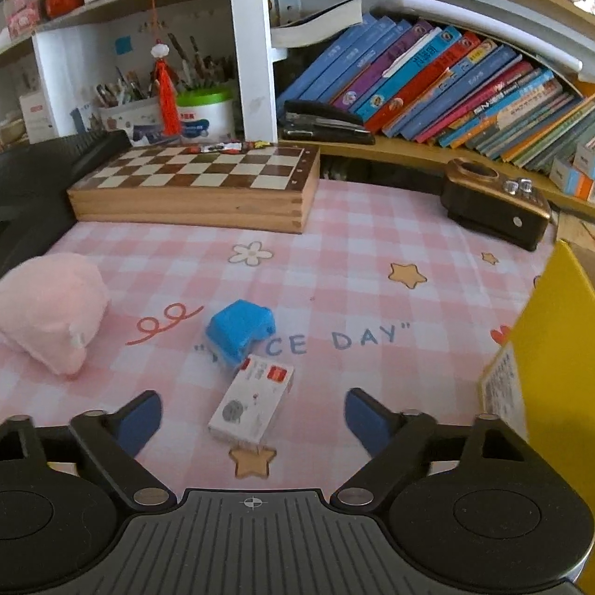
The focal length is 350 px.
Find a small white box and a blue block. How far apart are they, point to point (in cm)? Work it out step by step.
Small white box: pixel (254, 406), depth: about 19.1 cm
Blue block: pixel (239, 330), depth: about 22.2 cm
Offset in the image plane: about 4.2 cm
Depth offset = 22.2 - 19.1 = 3.1 cm
Total distance = sqrt(offset in the image plane^2 + depth offset^2) = sqrt(4.2^2 + 3.1^2) = 5.2 cm
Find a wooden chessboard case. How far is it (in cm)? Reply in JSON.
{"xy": [198, 189], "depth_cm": 32.9}
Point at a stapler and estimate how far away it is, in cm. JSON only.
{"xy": [323, 123], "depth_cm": 42.4}
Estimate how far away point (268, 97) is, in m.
0.38
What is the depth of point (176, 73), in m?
0.55
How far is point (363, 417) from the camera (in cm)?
11.9
